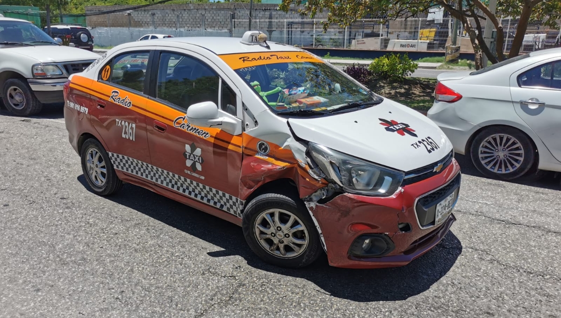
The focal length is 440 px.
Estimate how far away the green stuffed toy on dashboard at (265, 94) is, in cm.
367.5
